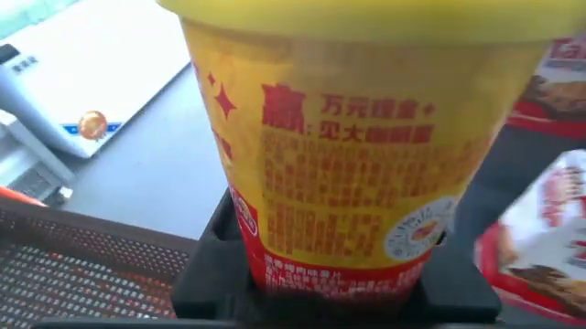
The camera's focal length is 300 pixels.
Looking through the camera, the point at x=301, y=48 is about 3.3 centimetres away.
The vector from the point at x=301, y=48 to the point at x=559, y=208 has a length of 21.1 centimetres.
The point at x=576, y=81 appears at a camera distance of 27.4 centimetres.
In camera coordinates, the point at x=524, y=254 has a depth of 19.2 centimetres.
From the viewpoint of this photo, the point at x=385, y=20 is 3.0 centimetres away.
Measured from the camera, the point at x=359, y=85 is 3.4 centimetres away.
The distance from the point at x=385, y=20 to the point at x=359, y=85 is 0.7 centimetres.
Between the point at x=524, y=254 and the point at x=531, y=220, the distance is 2.3 centimetres.
